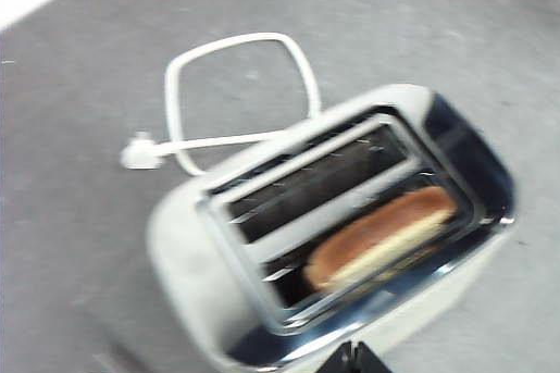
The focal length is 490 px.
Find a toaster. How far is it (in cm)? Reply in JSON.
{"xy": [232, 236], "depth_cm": 33.3}
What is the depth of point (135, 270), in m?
0.51
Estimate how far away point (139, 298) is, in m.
0.50
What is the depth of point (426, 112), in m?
0.39
